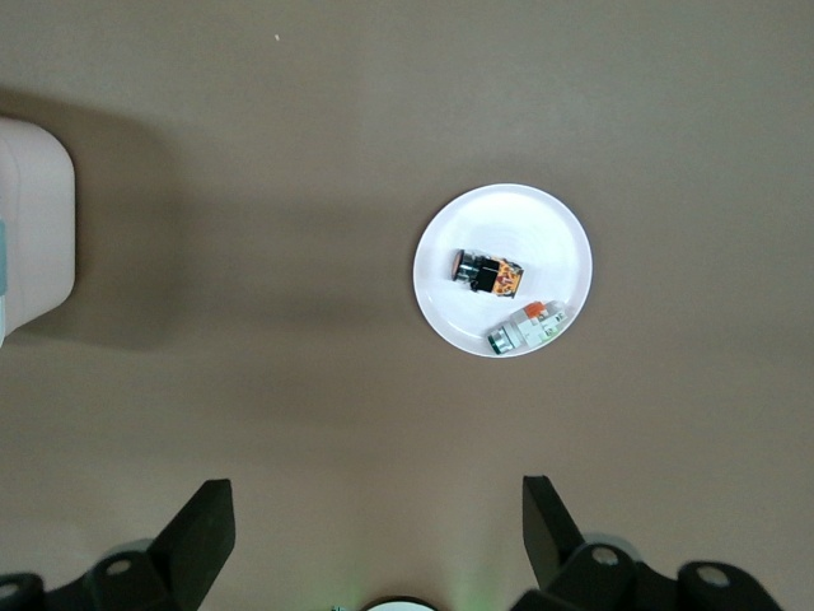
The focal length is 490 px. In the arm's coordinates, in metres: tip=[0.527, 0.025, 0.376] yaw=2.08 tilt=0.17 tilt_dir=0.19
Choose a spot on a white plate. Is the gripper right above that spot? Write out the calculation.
White plate: at (518, 223)
Going straight down, the gripper lands at: (415, 267)
Error right in the image ≈ 0.107 m
Error up in the image ≈ 0.043 m
Image right, in the arm's axes = (cos(yaw), sin(yaw)) = (cos(2.08), sin(2.08)) = (-0.487, 0.873)
Image up, in the arm's axes = (-sin(yaw), cos(yaw)) = (-0.873, -0.487)
Move = error right × image right + error up × image up = 0.107 × (-0.487, 0.873) + 0.043 × (-0.873, -0.487) = (-0.090, 0.072) m
New position = tip + move = (0.527, 0.025) + (-0.090, 0.072) = (0.437, 0.097) m
Length of the move = √((-0.090)² + 0.072²) = 0.115 m
Lined up (within 0.02 m)? 0.115 ≥ 0.02, so no
